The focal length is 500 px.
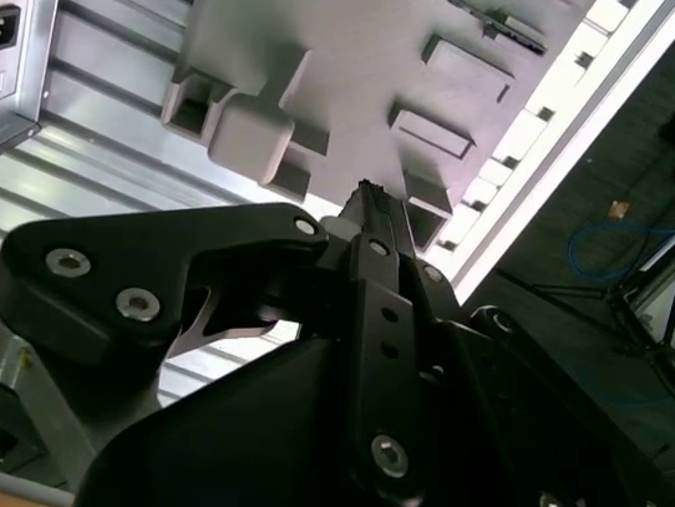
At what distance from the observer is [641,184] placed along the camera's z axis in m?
1.227

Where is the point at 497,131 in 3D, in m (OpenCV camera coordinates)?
(0.109, -0.083, 0.333)

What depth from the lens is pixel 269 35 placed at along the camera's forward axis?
0.306m

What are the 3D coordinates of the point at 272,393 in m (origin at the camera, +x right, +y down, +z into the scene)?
(-0.010, 0.021, 0.076)

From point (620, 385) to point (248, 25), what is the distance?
1698mm

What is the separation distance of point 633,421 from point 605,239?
0.764 metres

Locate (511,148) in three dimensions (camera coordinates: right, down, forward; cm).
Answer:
(12.3, -7.4, 34.6)

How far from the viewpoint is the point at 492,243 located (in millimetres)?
389

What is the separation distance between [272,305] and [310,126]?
9.49 inches

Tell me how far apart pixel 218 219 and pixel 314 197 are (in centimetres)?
26.7

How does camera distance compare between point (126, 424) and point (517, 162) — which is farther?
point (517, 162)

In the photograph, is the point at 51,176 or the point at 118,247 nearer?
the point at 118,247

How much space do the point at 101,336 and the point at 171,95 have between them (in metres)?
0.252

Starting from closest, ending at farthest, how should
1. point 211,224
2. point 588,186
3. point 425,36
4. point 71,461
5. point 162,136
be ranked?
point 71,461 < point 211,224 < point 425,36 < point 162,136 < point 588,186

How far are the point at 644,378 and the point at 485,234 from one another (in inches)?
59.57

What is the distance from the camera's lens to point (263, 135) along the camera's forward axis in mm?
197

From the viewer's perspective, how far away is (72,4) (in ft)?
1.004

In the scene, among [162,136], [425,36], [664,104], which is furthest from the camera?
[664,104]

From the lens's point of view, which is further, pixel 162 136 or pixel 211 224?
pixel 162 136

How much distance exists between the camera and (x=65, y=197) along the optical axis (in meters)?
0.381

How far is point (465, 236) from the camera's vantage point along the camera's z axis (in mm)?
387

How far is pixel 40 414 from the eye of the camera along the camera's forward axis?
76 millimetres

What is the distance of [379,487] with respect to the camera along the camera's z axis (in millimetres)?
62
